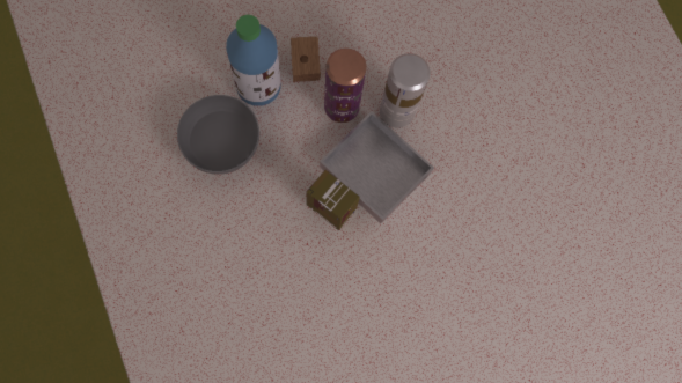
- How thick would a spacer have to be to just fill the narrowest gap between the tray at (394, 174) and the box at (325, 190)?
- 0.4 inches
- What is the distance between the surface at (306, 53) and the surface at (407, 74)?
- 7.7 inches
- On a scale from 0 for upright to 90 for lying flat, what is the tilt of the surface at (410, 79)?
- 90 deg
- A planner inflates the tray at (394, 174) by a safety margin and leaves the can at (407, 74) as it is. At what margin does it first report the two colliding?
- 0.3 inches
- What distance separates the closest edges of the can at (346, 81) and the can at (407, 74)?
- 1.2 inches
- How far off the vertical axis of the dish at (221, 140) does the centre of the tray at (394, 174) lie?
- 9.1 inches
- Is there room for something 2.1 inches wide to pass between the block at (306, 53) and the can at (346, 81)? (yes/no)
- no
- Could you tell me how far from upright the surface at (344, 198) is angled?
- 90 deg
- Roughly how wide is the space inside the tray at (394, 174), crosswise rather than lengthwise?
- 4.0 inches
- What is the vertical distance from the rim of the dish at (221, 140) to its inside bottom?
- 1.1 inches
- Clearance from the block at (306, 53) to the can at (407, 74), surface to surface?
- 3.9 inches
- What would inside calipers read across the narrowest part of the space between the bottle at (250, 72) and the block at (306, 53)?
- 0.7 inches
